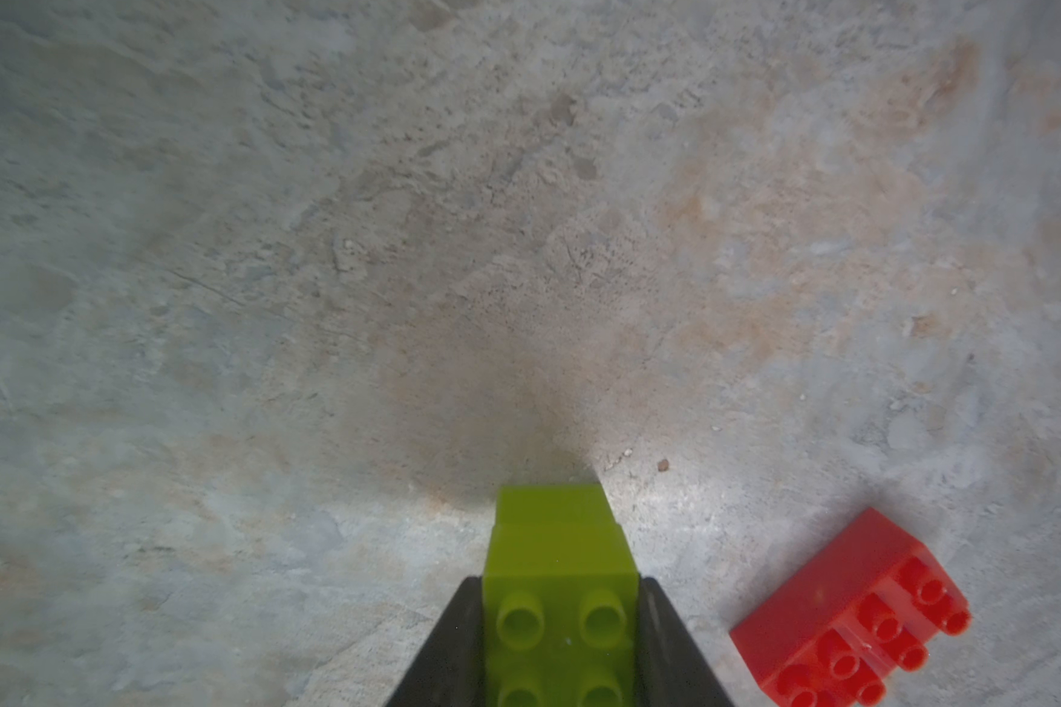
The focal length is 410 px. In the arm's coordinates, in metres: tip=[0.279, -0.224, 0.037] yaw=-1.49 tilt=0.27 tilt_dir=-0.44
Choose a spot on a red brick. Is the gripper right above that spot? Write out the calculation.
Red brick: pixel (848, 615)
Spot straight below the gripper: (565, 593)
Error right in the picture ≈ 0.086 m
Error up in the picture ≈ -0.025 m
Picture right, in the arm's axes = (cos(yaw), sin(yaw)) = (cos(-1.49), sin(-1.49)) = (0.081, -0.997)
Picture up, in the arm's axes = (-sin(yaw), cos(yaw)) = (0.997, 0.081)
Move = error right · picture right + error up · picture up = 0.086 · (0.081, -0.997) + (-0.025) · (0.997, 0.081) = (-0.018, -0.088) m
New position = tip + move = (0.279, -0.224) + (-0.018, -0.088) = (0.261, -0.312) m
Length of the move = √((-0.018)² + (-0.088)²) = 0.090 m
Lined up (within 0.02 m)? 0.090 ≥ 0.02, so no
